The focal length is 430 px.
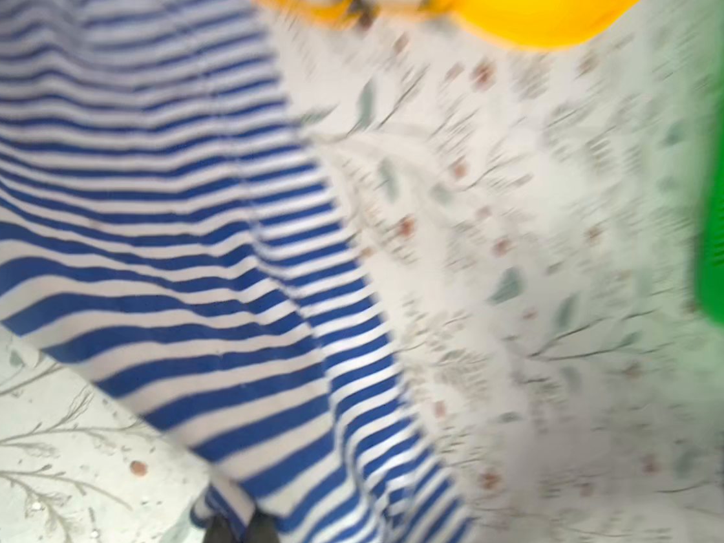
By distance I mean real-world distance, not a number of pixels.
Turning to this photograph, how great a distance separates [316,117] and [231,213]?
0.070 m

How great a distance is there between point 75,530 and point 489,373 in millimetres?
245

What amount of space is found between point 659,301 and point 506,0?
25.5 cm

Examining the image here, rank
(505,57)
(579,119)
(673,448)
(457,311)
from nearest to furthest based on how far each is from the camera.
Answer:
1. (457,311)
2. (505,57)
3. (579,119)
4. (673,448)

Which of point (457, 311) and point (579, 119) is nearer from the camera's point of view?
point (457, 311)

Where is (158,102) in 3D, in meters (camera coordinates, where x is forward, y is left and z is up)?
(0.174, 0.087, 0.069)

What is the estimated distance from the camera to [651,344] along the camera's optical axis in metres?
0.411

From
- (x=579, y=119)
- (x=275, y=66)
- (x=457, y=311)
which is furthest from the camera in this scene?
(x=579, y=119)

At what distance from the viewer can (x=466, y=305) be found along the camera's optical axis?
29.1 cm

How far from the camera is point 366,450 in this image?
0.753 feet

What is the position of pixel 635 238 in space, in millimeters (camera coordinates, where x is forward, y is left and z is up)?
(401, -198, 22)

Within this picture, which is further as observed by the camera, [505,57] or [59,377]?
[505,57]

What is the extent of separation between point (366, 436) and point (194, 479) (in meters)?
0.091

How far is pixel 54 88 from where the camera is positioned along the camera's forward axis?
148mm

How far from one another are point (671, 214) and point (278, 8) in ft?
1.186

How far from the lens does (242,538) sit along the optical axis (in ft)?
0.253

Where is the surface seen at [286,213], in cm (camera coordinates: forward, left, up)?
(21.3, 3.9, 2.7)

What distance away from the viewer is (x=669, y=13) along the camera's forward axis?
1.424ft

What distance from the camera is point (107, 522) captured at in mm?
159

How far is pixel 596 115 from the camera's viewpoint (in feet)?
1.228

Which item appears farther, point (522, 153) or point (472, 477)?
point (522, 153)

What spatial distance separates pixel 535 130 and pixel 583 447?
0.211 meters

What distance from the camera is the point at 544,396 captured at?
333mm
